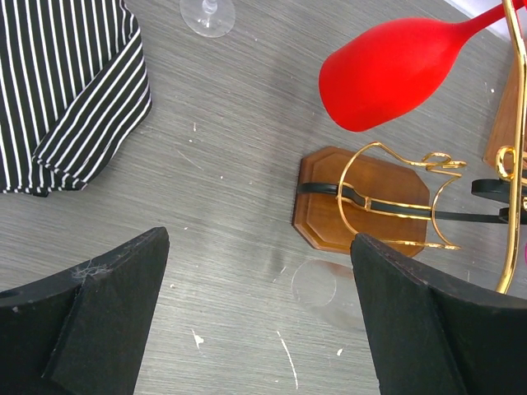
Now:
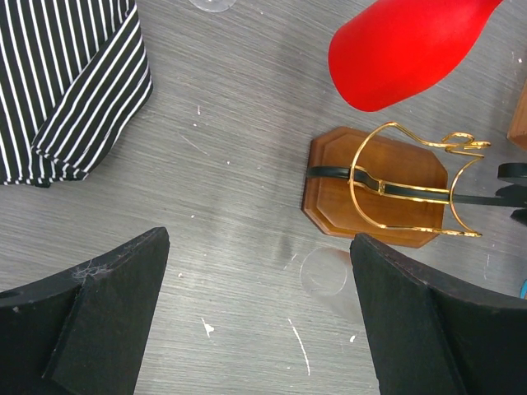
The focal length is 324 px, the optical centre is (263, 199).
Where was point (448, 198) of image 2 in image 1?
[430, 215]
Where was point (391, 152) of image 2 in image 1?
[376, 171]
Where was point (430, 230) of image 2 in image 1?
[413, 243]
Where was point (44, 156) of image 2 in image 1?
[44, 166]
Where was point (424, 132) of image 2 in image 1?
[407, 154]
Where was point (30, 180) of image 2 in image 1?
[29, 189]
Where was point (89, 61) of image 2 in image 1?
[92, 78]
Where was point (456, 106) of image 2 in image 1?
[436, 130]
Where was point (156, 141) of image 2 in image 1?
[153, 155]
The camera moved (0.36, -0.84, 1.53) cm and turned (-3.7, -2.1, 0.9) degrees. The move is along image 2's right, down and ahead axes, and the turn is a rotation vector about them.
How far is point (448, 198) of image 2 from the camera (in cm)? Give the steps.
Match in image 1: (430, 215)
Lens distortion: small
Without the rotation = (430, 215) rotated by (3.7, 2.1, -0.9) degrees = (445, 191)
Disparity in y = 191 - 198 = -7 px, too small to triangulate
Depth by eye ≈ 41.8 cm
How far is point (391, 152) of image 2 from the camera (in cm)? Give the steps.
Match in image 1: (376, 171)
Lens distortion: small
Without the rotation = (376, 171) rotated by (3.7, 2.1, -0.9) degrees = (390, 147)
Disparity in y = 147 - 152 = -5 px, too small to triangulate
Depth by eye ≈ 41.9 cm
